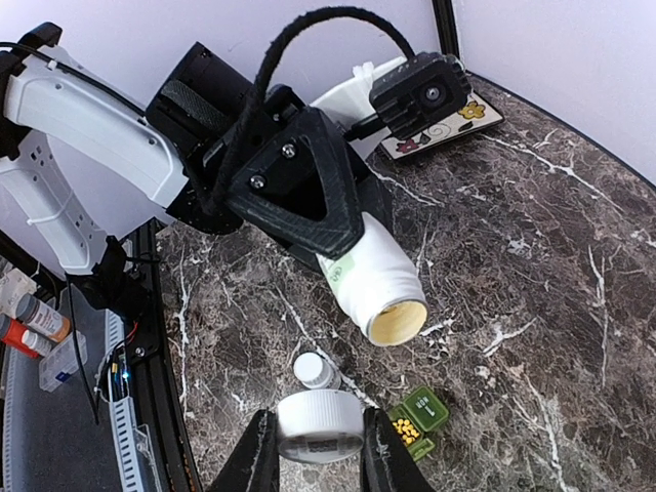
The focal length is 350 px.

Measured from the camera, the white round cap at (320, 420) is 7.9 centimeters away.
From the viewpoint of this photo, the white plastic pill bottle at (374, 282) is 10.9 centimeters away.
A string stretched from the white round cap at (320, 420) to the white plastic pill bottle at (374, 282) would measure 4.7 centimeters.
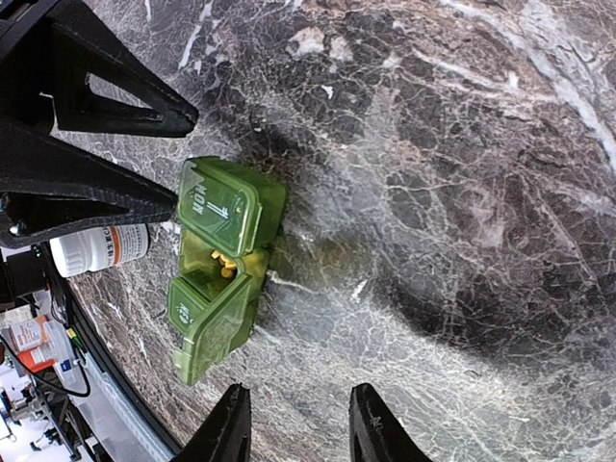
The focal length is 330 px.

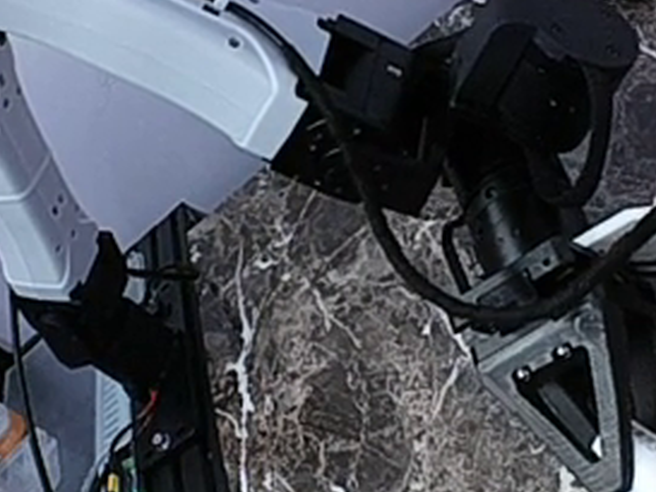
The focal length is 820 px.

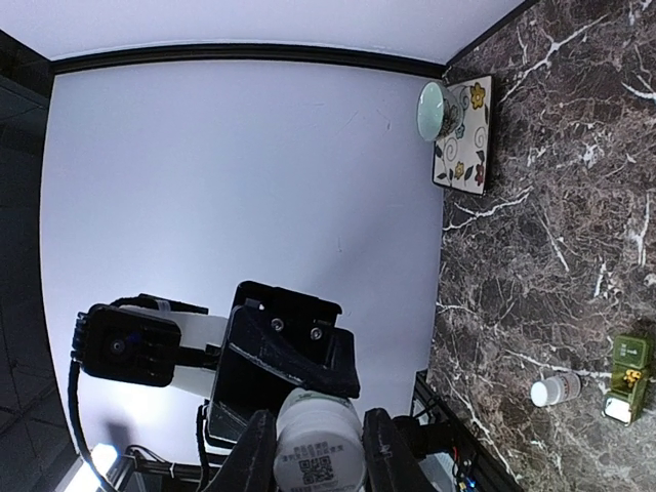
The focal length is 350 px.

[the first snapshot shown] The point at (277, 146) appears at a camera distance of 16.4 centimeters.
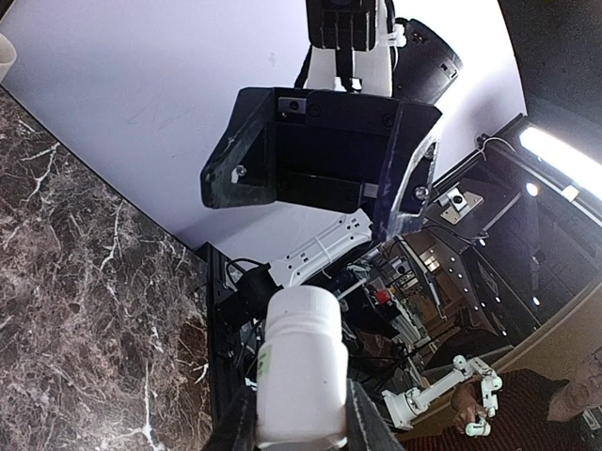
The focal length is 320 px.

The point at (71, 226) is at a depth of 41.0 centimeters.
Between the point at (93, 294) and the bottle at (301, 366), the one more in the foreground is the bottle at (301, 366).
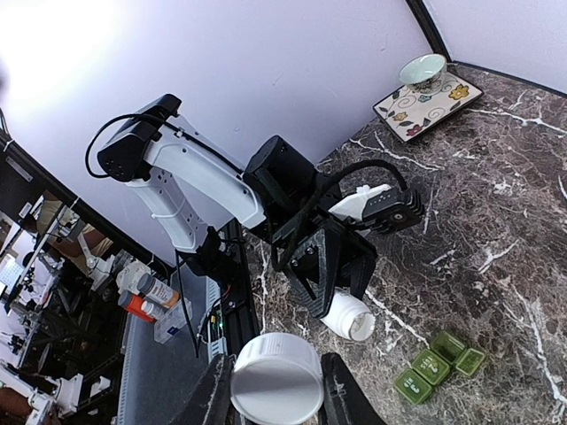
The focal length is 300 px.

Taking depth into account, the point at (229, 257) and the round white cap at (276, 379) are 57.7 centimeters apart.
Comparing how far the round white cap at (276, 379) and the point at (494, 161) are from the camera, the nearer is the round white cap at (276, 379).
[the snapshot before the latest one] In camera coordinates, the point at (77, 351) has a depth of 30.3 centimeters.
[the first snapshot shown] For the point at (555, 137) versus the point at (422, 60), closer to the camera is the point at (422, 60).
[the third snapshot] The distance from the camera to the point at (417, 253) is 56.1 centimeters.
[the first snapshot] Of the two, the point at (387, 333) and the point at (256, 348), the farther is the point at (256, 348).
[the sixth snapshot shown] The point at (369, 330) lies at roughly 21.4 centimeters from the camera.
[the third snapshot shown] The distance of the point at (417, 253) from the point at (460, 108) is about 20.3 centimeters.
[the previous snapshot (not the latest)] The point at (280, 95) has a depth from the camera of 17.5 centimeters.
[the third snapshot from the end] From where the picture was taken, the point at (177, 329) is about 16.8 centimeters away.
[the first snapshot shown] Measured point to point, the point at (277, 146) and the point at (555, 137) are 50.0 centimeters apart.
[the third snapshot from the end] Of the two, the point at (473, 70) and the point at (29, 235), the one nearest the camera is the point at (473, 70).
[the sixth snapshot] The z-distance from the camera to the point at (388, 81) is 70.7 centimeters.
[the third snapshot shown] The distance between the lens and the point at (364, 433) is 49.4 centimeters.
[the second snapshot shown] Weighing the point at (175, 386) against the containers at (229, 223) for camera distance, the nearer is the containers at (229, 223).
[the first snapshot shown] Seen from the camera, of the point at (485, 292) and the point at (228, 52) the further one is the point at (228, 52).
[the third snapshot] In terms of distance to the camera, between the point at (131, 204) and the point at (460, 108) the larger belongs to the point at (131, 204).
